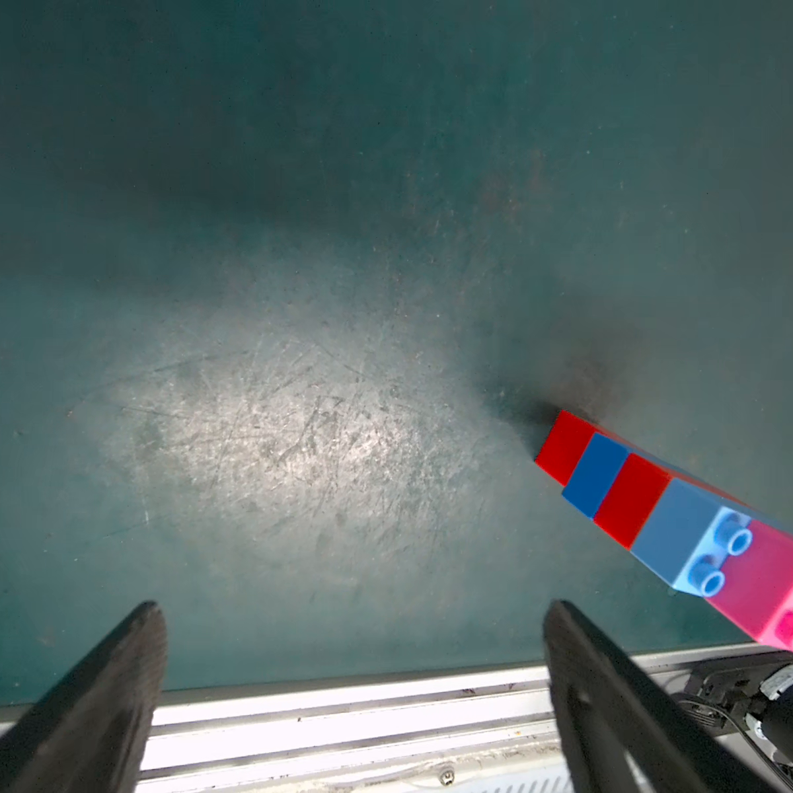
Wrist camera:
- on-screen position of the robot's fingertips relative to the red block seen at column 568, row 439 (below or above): below
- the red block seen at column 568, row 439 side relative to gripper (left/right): right
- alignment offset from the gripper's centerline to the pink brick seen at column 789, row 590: right 135mm, then down 27mm
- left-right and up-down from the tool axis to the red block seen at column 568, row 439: right 108mm, then down 35mm
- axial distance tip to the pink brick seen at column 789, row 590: 34mm
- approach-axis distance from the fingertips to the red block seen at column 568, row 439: 126mm
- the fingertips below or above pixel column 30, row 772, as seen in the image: above
